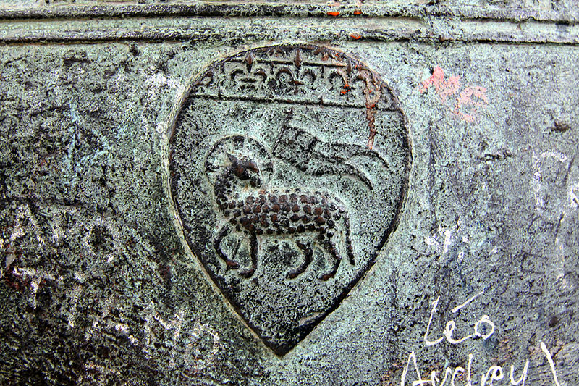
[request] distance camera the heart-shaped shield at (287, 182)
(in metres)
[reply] I'd say 0.519 m.
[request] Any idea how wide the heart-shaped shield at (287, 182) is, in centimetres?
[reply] About 19.0 cm across.
